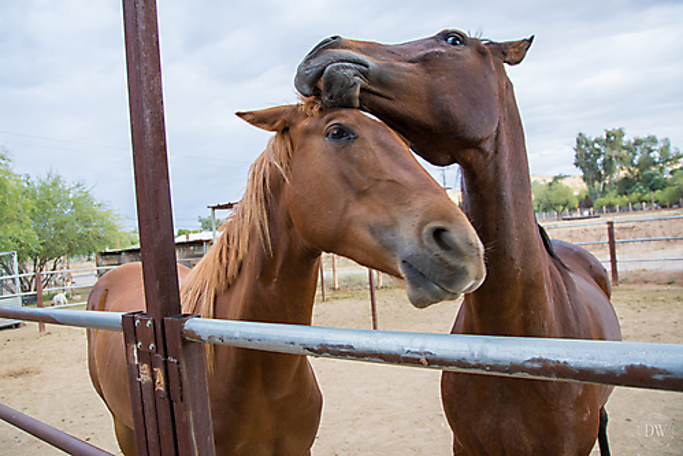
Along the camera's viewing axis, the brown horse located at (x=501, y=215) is 1.33 m out.
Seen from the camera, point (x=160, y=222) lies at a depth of 1.06 m.
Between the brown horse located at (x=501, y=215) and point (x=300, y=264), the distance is 0.63 m.
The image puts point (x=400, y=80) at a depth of 1.23 m.
